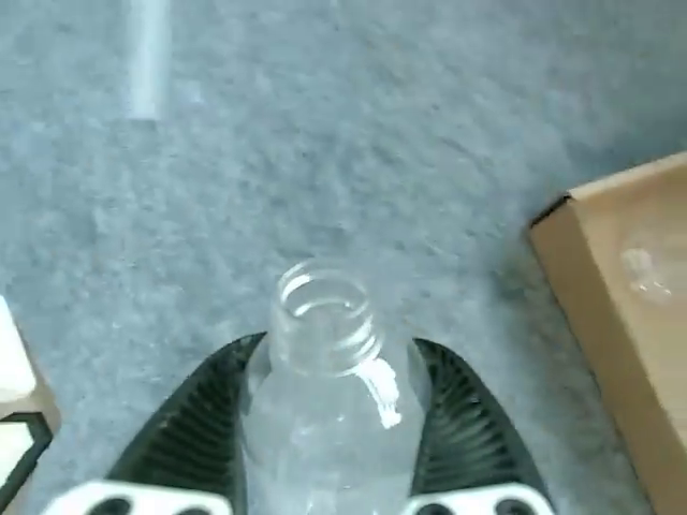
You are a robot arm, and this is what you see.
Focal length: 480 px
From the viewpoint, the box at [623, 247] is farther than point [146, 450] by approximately 17 cm.
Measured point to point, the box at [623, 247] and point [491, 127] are 9 cm apart.
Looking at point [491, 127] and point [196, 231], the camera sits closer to point [196, 231].
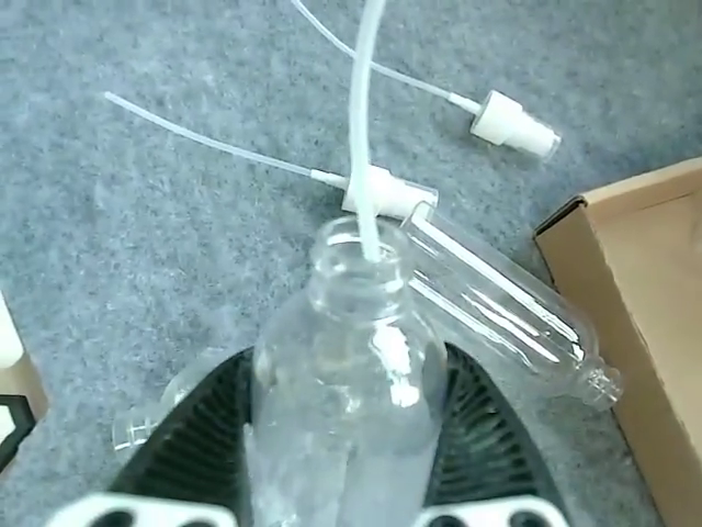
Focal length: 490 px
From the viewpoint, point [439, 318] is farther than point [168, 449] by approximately 14 cm.
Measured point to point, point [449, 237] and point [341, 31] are 13 cm apart.
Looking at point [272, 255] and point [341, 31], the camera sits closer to point [272, 255].
